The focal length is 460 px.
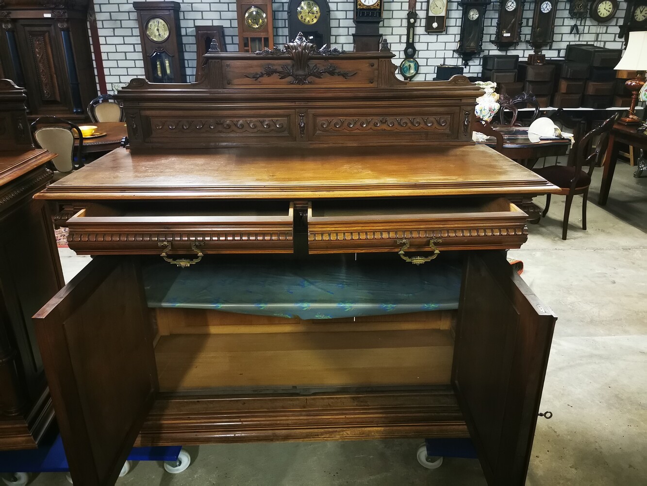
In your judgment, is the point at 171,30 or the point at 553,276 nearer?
the point at 553,276

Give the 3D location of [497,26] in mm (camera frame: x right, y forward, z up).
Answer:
(2164, 5754, 2693)

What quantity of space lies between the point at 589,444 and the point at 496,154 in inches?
43.6

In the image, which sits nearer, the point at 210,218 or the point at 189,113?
the point at 210,218

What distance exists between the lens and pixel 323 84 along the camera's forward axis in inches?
62.9

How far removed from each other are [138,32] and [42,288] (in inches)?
202

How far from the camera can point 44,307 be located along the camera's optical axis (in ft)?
3.30

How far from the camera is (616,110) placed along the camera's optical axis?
577 centimetres

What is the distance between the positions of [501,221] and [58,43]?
5.97 metres

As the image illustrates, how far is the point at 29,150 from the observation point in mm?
1612

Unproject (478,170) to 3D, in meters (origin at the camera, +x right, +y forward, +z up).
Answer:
(0.45, 1.35, 0.21)

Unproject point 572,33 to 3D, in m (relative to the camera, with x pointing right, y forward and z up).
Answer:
(3.16, 5.87, 2.66)

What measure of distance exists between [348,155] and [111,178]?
73 cm

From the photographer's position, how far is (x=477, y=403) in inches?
55.2

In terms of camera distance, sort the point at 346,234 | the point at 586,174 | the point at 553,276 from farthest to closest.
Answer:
the point at 586,174, the point at 553,276, the point at 346,234

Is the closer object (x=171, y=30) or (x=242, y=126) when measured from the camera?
(x=242, y=126)

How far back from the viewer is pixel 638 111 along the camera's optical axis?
19.2 feet

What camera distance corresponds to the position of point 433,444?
157 centimetres

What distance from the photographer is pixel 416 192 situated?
1.20 meters

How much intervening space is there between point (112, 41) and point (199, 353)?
5.40 m

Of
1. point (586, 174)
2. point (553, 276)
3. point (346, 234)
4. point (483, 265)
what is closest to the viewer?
point (346, 234)

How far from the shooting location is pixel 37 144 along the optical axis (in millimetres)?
3217

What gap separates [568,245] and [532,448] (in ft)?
7.17
